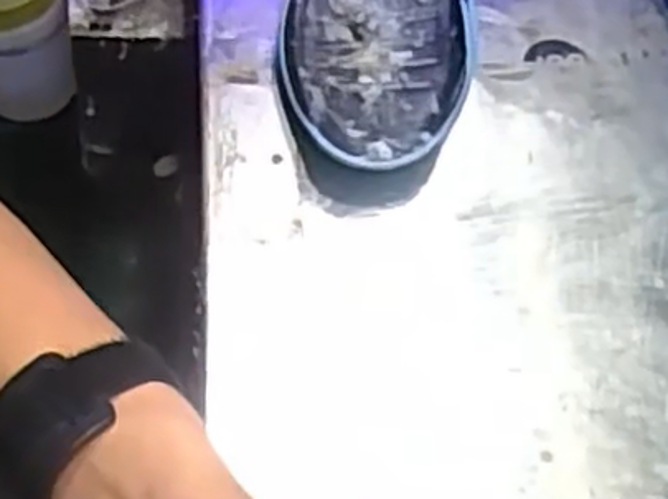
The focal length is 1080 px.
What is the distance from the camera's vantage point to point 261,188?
1.635 ft

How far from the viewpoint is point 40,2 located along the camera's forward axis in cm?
57.9

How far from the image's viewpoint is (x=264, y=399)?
1.516ft

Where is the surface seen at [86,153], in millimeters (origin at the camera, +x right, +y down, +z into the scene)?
(-163, -63, 695)

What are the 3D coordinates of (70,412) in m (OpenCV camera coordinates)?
(-0.076, 0.047, 0.308)

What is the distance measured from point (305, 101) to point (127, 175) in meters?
0.240

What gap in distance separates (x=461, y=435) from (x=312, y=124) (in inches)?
5.99

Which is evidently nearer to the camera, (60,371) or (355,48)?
(60,371)

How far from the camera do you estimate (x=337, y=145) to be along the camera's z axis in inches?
19.28

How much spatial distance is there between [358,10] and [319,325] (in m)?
0.160

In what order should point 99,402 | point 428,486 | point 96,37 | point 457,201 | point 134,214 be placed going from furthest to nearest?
point 134,214, point 96,37, point 457,201, point 428,486, point 99,402

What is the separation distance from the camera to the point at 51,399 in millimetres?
310

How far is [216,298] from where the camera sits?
0.473 m

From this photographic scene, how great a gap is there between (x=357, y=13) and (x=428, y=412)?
195mm

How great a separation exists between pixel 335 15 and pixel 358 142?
72 millimetres

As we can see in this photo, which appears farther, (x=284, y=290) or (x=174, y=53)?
(x=174, y=53)

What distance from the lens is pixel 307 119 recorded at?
0.495 metres

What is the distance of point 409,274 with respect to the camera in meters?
0.490

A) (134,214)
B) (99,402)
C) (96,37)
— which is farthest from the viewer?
(134,214)

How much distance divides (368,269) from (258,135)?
0.082 meters

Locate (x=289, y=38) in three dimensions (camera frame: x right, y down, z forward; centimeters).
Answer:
(-2.1, -10.0, 50.7)

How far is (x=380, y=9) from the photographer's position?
531 mm

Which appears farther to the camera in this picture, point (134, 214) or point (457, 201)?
point (134, 214)
